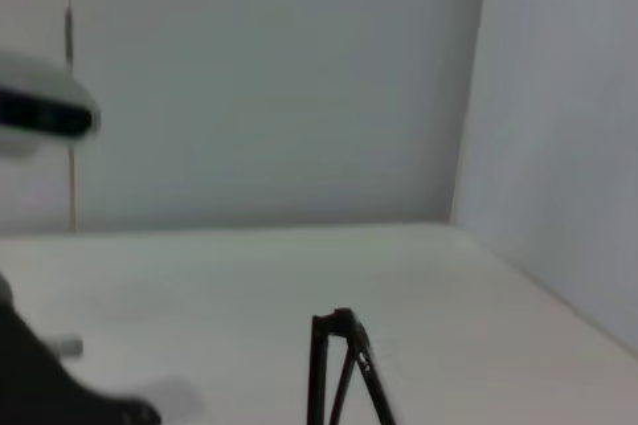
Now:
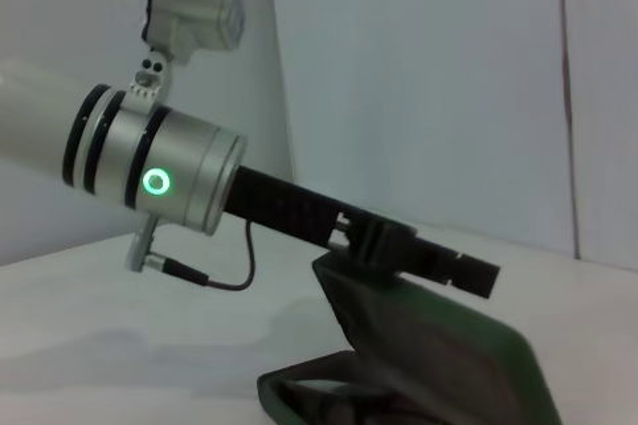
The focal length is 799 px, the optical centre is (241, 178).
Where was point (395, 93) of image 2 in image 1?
[602, 167]
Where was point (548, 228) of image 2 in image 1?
out of view
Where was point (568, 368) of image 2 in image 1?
out of view
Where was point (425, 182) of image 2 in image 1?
[608, 288]
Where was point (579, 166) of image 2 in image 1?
out of view
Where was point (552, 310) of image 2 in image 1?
out of view
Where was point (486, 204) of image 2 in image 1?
out of view
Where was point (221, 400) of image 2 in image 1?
out of view
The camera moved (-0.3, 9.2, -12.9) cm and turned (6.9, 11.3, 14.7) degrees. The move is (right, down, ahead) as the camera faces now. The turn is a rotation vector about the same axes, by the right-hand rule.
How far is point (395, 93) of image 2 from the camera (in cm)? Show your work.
In image 1: (602, 167)
Lens distortion: small
Corrected for the turn = (602, 167) rotated by (-6.9, -11.3, -14.7) degrees = (425, 194)
Shift in y = 194 - 93 = 101 px
Pixels from centre = 194 - 178 = 16 px
Depth = (focal length * move down - pixels from centre * move ahead) / shift = (799 * 9.2 - 16 * (-12.9)) / 101 = (7350.8 - (-206.4)) / 101 = 7557.2 / 101 = 74.8 cm
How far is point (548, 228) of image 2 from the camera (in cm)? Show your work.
In image 1: out of view, so can't triangulate
Depth ~ 63.4 cm
